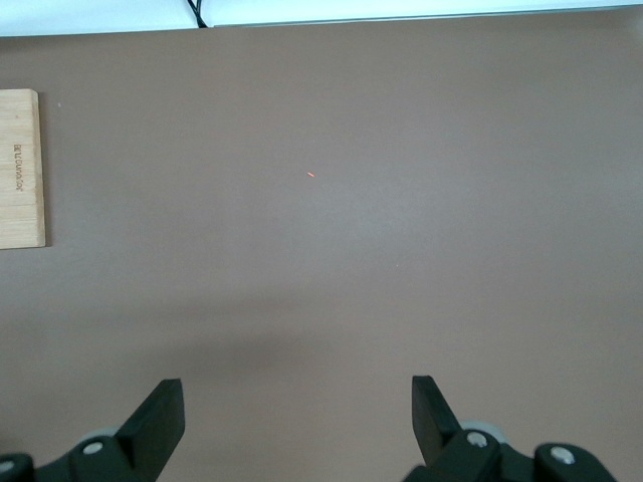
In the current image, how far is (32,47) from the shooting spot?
59.8 cm

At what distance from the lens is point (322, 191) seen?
1.986 feet

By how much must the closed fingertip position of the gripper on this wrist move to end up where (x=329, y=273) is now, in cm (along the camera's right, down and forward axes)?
(1.8, -1.2, 44.0)

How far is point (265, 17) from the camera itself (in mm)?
603

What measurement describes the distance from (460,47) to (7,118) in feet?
2.31

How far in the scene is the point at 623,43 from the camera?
0.62 metres

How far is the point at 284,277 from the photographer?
0.60 m

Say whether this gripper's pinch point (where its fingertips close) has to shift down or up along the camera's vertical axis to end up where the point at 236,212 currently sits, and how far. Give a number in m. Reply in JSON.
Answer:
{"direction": "up", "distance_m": 0.107}

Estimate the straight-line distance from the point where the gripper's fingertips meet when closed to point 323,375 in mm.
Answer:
462

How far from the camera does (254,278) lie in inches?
23.69

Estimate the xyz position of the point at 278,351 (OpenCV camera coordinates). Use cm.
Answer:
(-7.0, 16.9, 60.1)

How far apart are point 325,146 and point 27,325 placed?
0.54m

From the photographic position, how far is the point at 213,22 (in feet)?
1.98

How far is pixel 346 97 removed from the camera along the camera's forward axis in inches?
23.91

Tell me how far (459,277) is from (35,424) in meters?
0.69

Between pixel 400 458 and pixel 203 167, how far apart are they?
54.8cm

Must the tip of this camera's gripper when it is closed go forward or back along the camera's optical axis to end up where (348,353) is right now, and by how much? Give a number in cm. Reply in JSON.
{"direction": "forward", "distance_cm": 44.0}

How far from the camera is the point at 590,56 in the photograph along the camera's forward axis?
617 millimetres

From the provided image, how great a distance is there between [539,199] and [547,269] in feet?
0.37

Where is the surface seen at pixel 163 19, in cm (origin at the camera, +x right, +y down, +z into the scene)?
(-25.0, -34.7, 59.8)

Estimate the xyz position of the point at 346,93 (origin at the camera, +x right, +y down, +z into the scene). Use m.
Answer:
(0.035, -0.233, 0.607)

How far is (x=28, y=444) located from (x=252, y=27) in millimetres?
730
